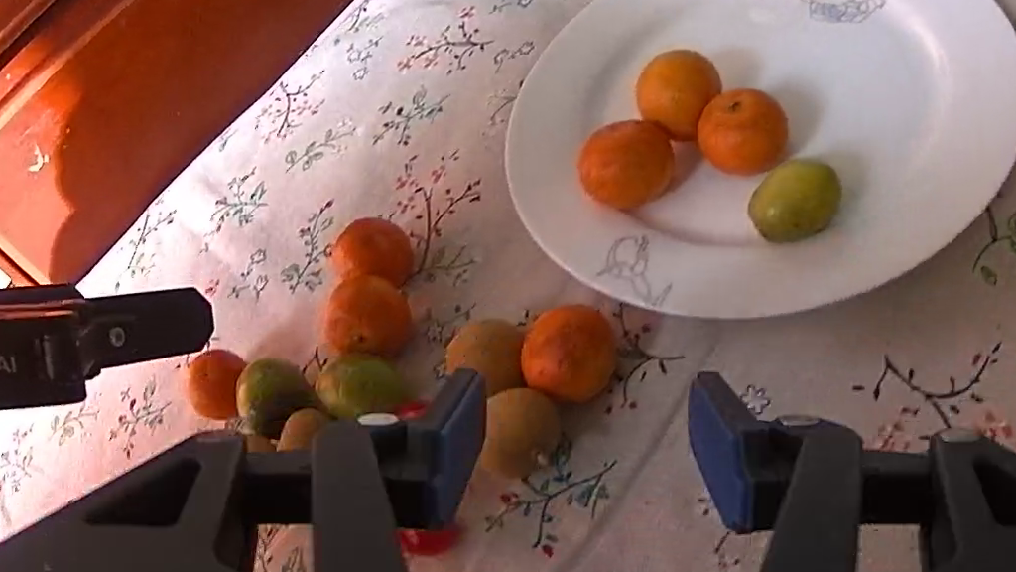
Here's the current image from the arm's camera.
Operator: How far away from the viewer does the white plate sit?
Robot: 0.259 m
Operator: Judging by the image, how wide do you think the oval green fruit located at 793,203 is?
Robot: 0.031 m
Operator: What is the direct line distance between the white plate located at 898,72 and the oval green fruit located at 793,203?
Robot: 0.084 m
